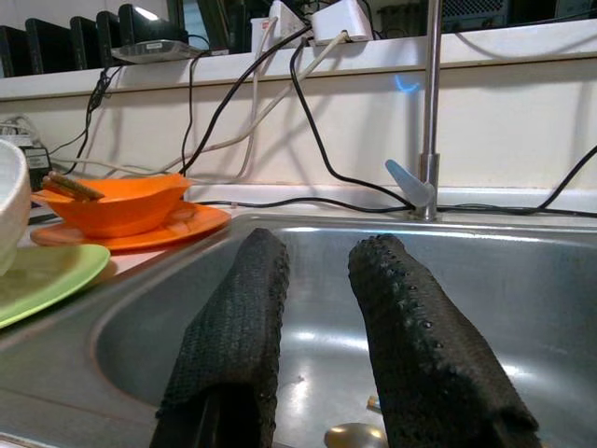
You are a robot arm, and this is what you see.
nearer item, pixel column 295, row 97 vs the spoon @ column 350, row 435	the spoon @ column 350, row 435
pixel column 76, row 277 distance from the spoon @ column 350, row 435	30.3 centimetres
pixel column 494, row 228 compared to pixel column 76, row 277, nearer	pixel column 76, row 277
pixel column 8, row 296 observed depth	28.2 centimetres
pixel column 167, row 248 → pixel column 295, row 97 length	30.4 centimetres
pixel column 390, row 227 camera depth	47.7 centimetres
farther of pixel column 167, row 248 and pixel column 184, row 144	pixel column 184, row 144
